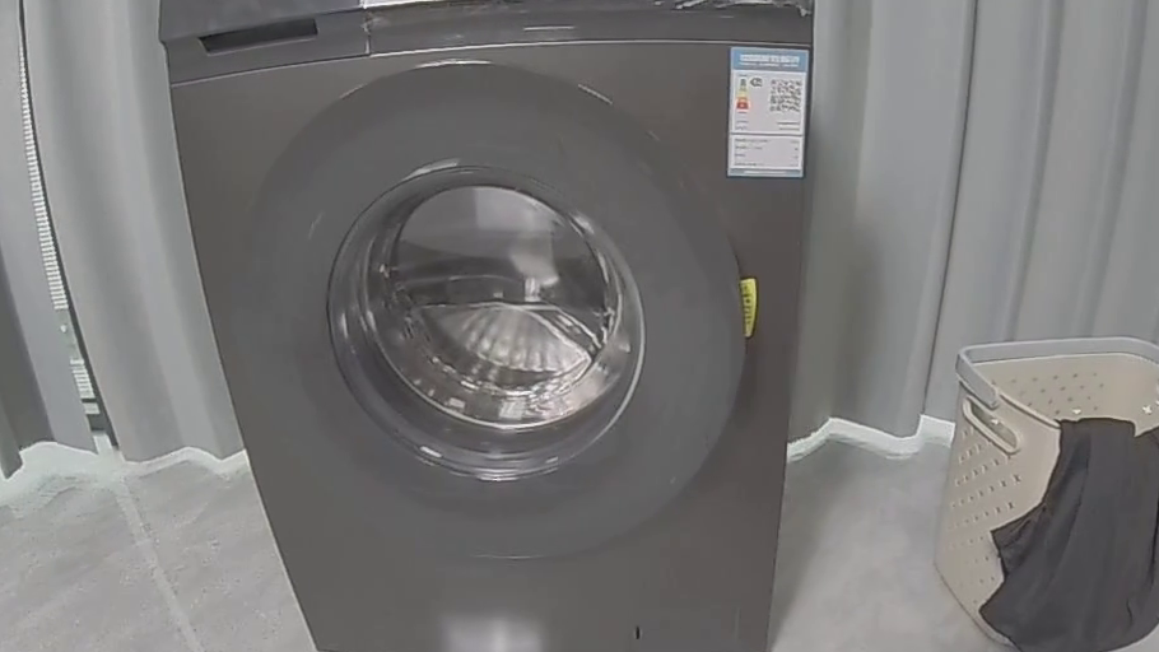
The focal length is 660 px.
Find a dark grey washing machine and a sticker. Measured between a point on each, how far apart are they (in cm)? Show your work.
Dark grey washing machine: pixel (497, 147), depth ≈ 50.8 cm
Sticker: pixel (769, 79), depth ≈ 52.3 cm
Offset across the image ≈ 23.0 cm
Depth offset = 52.3 - 50.8 = 1.5 cm
Total distance = √(offset across the image² + depth offset²) = √(23.0² + 1.5²) = 23.0 cm
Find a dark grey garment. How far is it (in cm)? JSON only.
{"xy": [1083, 588], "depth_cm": 65.0}
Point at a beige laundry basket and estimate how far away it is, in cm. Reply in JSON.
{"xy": [1075, 377], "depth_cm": 91.8}
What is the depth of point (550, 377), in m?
0.672
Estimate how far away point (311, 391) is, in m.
0.588
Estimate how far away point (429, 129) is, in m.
0.497
